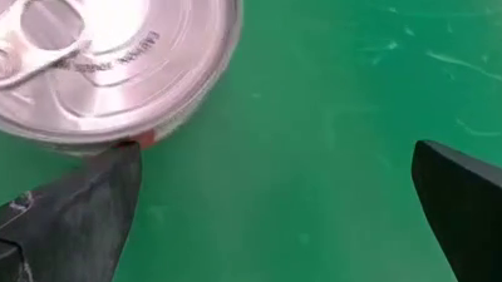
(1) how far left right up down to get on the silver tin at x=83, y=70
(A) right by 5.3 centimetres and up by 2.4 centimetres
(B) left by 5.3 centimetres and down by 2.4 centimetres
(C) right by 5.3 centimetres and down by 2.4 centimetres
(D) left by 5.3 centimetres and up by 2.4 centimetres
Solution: (D)
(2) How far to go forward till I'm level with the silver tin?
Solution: 0.6 centimetres.
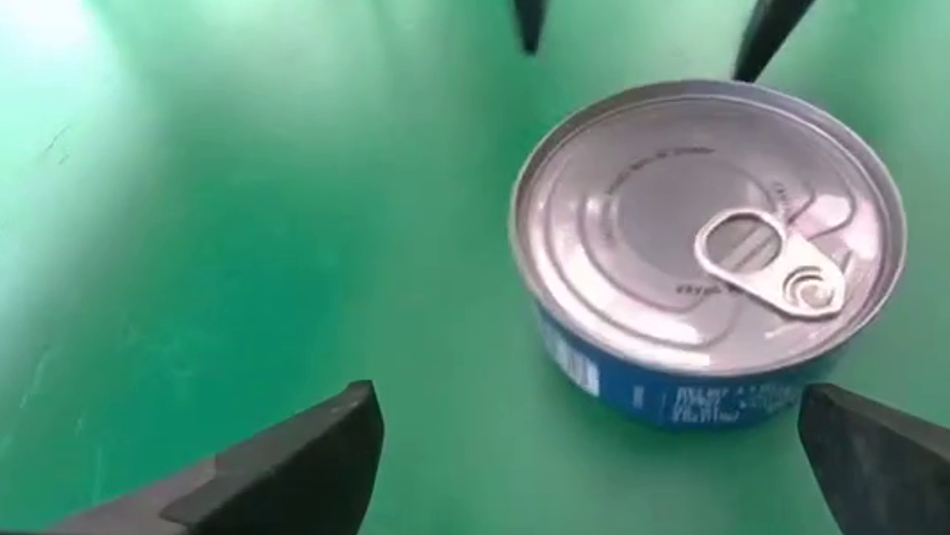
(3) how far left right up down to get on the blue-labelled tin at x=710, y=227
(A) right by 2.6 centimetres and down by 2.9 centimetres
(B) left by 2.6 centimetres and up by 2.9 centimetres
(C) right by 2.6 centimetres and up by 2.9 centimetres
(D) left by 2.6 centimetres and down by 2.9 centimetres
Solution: (C)
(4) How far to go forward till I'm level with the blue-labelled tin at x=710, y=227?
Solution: 2.6 centimetres.
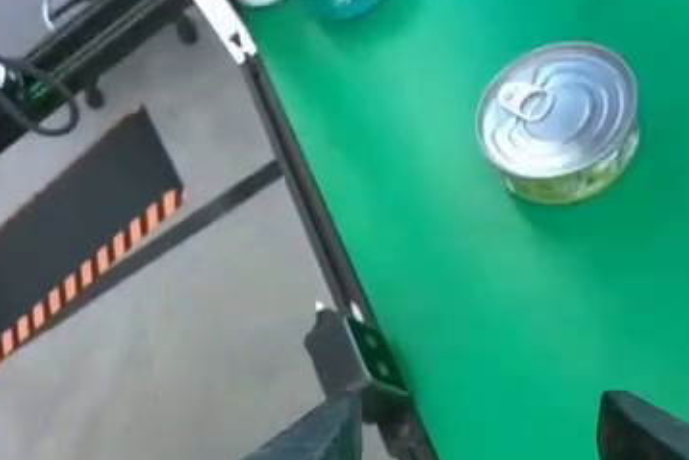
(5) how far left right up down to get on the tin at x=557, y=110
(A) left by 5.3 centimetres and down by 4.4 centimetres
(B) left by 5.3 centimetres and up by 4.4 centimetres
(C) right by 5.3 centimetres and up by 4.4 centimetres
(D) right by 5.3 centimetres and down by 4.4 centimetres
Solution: (C)
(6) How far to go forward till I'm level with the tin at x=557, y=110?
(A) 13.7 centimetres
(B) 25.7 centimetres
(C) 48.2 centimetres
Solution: (B)
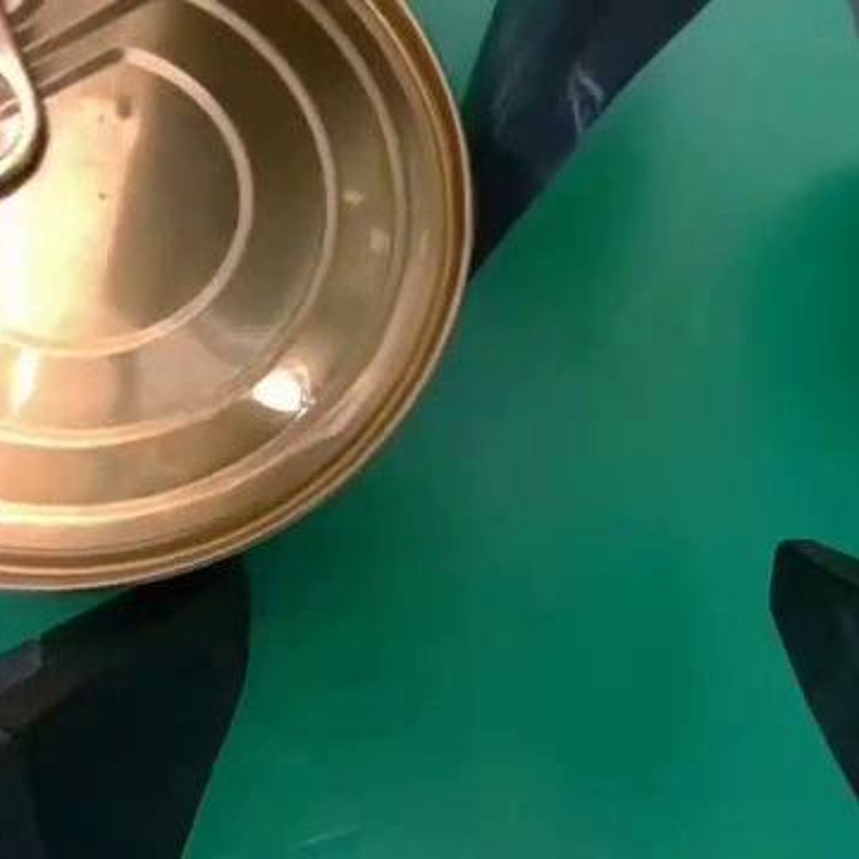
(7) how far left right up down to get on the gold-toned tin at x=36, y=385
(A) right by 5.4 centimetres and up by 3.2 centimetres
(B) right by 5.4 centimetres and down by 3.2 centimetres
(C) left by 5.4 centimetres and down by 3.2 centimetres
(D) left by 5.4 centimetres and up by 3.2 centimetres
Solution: (D)
